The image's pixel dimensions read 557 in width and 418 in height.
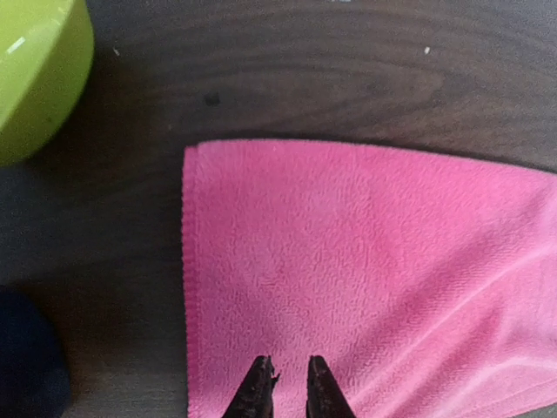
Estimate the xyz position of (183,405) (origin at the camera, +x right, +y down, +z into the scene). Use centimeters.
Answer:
(-4.8, 8.8, 11.2)

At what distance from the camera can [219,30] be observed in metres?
0.125

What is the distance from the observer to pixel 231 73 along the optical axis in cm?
12.3

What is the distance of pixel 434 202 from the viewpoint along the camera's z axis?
0.122 m

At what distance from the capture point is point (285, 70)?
0.124 metres

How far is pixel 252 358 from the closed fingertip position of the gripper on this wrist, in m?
0.026

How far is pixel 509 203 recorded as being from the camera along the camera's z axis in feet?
0.404

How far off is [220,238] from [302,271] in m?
0.036

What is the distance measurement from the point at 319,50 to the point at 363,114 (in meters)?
0.039

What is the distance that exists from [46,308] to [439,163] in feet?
0.688

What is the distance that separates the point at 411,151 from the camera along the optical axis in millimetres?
124

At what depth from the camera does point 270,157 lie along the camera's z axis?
4.75 inches

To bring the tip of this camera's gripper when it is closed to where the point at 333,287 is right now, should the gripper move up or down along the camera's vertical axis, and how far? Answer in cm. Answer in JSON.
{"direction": "up", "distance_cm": 2.4}

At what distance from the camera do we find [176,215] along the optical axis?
0.118m

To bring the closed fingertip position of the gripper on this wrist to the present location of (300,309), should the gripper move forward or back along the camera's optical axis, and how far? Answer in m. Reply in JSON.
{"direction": "forward", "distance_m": 0.022}

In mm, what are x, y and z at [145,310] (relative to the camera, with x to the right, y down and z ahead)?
(-62, 41, 115)

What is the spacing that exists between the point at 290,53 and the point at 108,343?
0.535ft

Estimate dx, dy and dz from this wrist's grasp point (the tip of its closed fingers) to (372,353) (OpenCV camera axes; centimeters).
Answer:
(3.6, 0.5, 2.0)

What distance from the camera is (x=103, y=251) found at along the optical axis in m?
0.116

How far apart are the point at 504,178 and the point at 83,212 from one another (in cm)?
21.3

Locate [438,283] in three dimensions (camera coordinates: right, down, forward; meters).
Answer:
(0.069, 0.029, 0.118)
